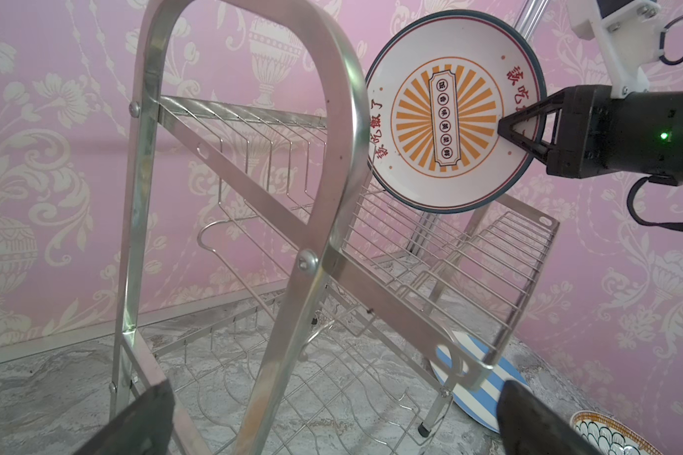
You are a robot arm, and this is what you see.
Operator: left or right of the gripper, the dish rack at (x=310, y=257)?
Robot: left
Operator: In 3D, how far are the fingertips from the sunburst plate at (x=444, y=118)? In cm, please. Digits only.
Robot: 34.2
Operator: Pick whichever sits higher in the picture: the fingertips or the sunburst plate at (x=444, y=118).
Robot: the sunburst plate at (x=444, y=118)
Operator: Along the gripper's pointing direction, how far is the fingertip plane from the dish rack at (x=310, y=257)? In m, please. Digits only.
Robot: 0.054
